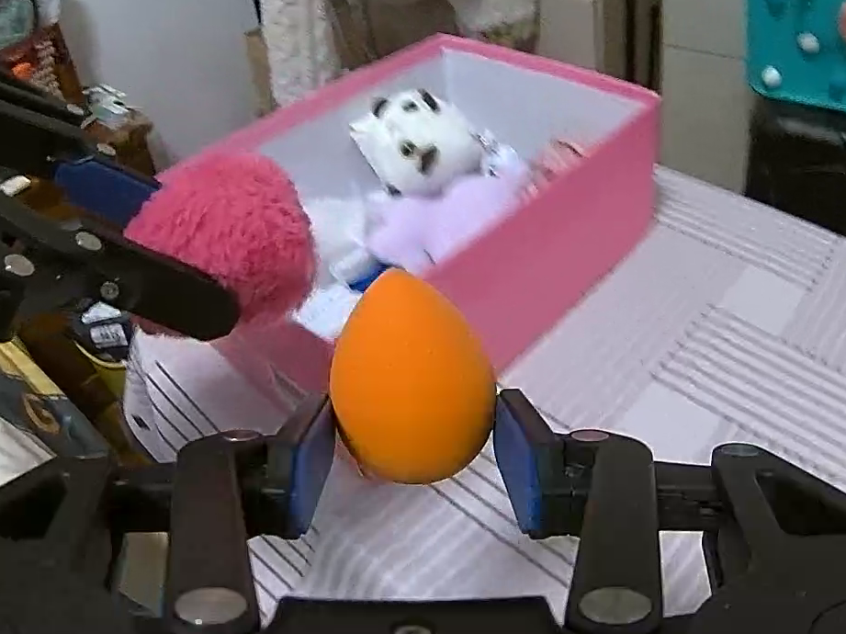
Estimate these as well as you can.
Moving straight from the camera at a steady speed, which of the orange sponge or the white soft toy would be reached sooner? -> the orange sponge
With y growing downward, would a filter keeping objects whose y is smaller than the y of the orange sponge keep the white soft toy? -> yes
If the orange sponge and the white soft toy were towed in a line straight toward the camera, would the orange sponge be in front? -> yes
